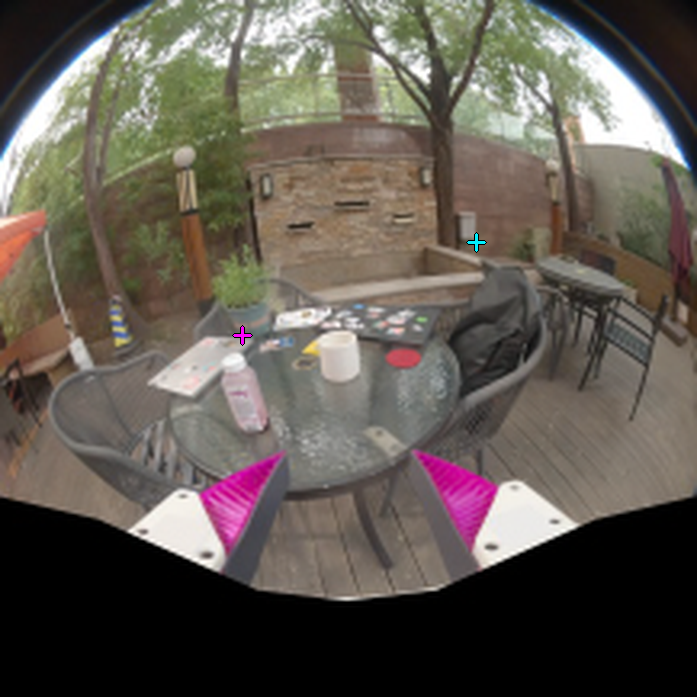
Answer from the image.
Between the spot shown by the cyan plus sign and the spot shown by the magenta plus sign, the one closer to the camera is the spot shown by the magenta plus sign.
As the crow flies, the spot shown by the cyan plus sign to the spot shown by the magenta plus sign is 13.3 ft.
